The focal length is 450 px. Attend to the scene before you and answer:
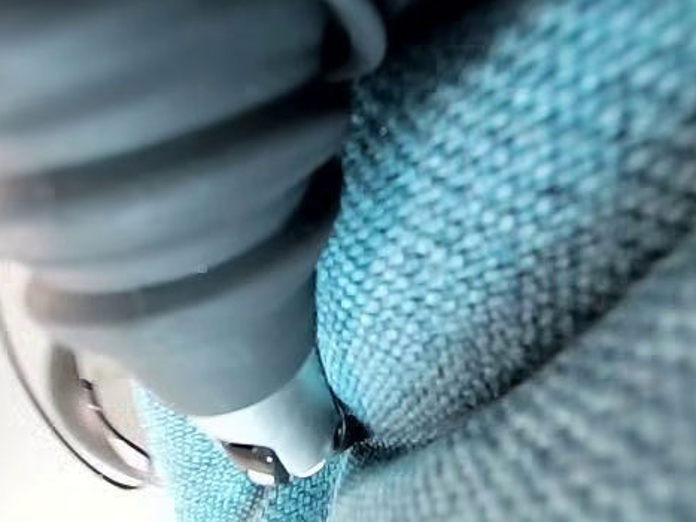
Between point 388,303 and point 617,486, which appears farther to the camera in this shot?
point 388,303

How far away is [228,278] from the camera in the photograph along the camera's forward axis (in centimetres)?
5.3

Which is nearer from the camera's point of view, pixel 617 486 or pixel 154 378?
pixel 617 486

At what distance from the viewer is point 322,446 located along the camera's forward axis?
0.261ft

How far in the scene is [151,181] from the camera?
0.04 meters

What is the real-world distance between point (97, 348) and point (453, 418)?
4.6 cm

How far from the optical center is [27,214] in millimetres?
46

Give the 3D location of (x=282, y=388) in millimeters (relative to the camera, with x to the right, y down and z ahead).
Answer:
(-10, 20, 70)

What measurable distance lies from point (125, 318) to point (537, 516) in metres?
0.05

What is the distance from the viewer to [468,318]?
5.4cm

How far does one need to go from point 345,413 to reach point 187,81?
0.06 meters

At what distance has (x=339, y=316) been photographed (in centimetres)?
6.5

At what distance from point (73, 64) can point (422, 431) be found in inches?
2.24

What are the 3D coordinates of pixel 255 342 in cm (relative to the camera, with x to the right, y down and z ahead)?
(-1.2, 1.1, 6.2)

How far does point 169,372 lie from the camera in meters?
0.06

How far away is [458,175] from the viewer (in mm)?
49

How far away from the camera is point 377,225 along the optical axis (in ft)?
0.19

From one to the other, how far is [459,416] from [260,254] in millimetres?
33

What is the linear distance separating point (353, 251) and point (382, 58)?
23 mm

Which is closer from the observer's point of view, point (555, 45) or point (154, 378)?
point (555, 45)

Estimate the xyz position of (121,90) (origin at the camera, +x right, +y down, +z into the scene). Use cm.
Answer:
(-1.9, -1.4, 4.0)
